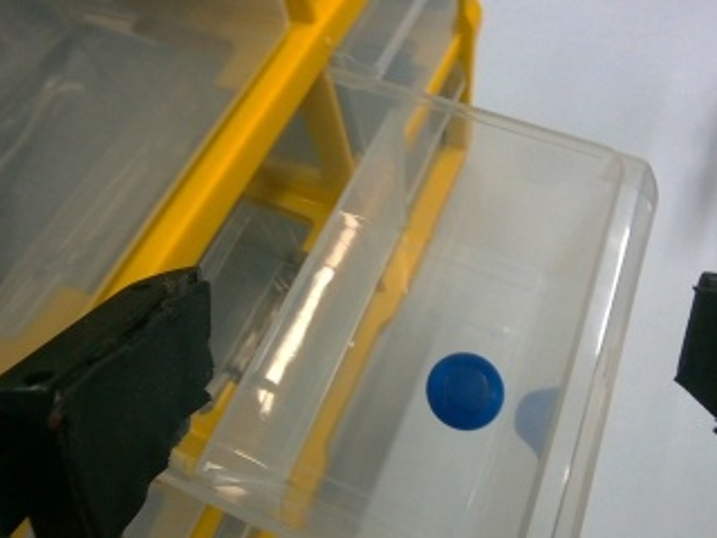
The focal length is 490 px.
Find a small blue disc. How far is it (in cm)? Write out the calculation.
Pixel: (467, 386)
Edges: (426, 391), (503, 391)
Size in the image = 503 - 426 = 77 px
Actual size ≈ 2.8 cm
Distance = focal length * actual size / size in the image = 490 * 2.8 / 77 = 17.8 cm
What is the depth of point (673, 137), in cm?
37.0
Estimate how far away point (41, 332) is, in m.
0.09
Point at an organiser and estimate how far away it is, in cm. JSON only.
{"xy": [536, 263], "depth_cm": 19.1}
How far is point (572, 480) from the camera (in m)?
0.10
